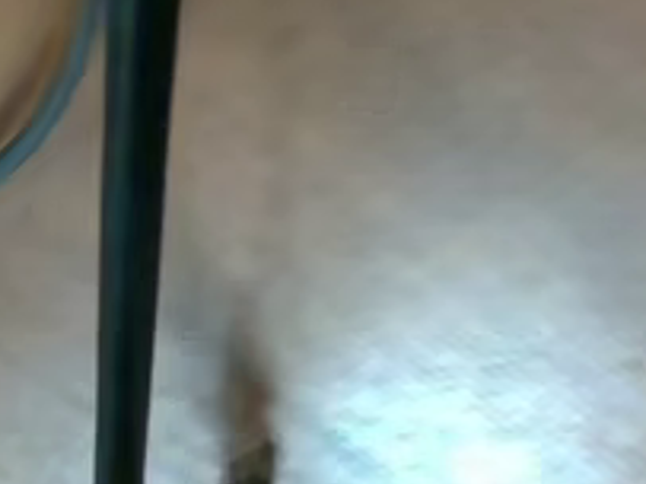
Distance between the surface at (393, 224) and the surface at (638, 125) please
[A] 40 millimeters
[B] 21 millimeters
[A] 40 millimeters
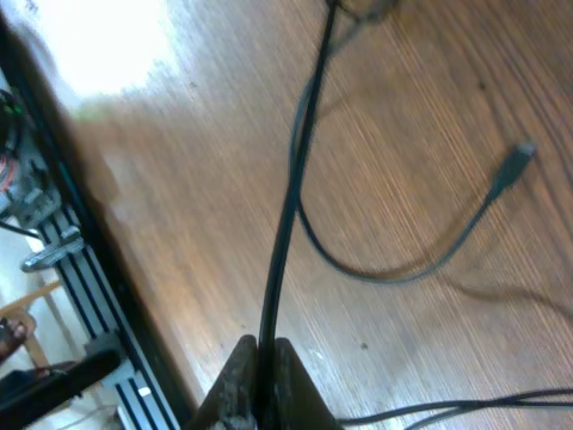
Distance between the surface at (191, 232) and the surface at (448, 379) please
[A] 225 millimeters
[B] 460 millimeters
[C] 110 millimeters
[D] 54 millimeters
[A] 225 millimeters
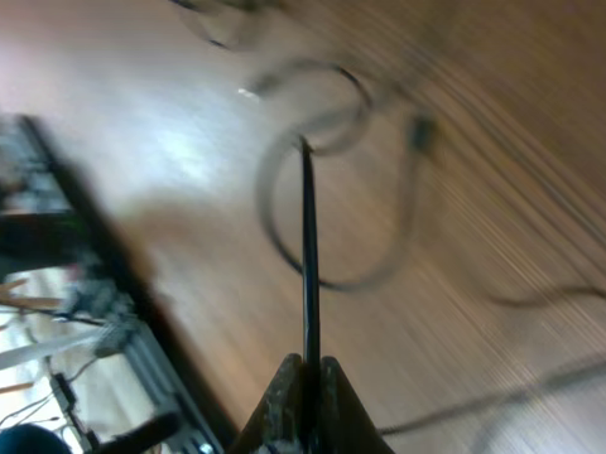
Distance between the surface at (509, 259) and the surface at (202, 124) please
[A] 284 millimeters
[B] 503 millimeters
[A] 284 millimeters
